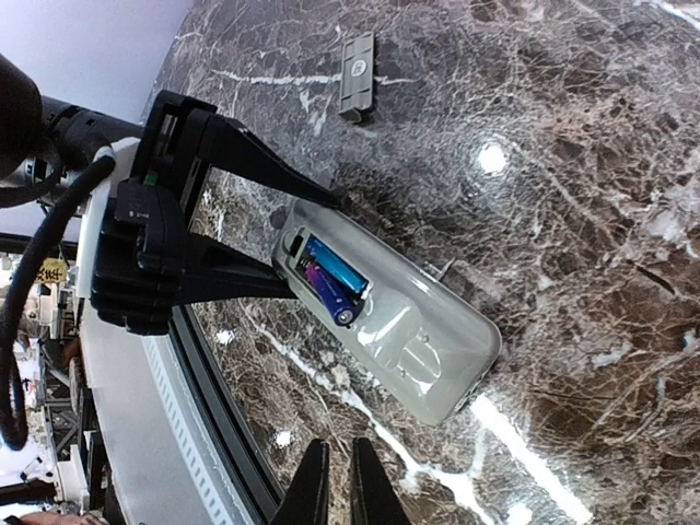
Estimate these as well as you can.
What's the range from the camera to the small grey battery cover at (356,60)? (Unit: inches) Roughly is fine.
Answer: 8 inches
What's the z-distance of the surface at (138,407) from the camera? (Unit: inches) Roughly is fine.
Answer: 16 inches
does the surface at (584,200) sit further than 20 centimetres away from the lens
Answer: nope
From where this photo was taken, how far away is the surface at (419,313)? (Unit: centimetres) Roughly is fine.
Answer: 14 centimetres
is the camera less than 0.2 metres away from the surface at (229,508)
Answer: nope
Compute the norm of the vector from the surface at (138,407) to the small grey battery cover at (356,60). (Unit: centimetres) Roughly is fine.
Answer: 46 centimetres
